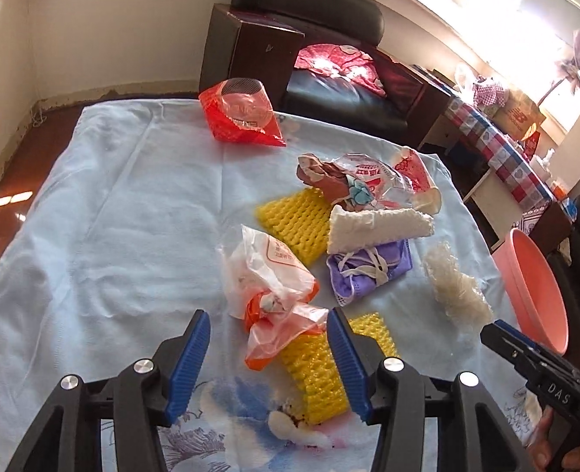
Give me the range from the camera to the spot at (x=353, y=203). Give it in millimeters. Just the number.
215
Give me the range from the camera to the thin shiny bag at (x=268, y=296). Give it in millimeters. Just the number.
140
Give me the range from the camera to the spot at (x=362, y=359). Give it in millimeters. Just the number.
80
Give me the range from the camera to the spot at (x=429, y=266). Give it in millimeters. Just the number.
217
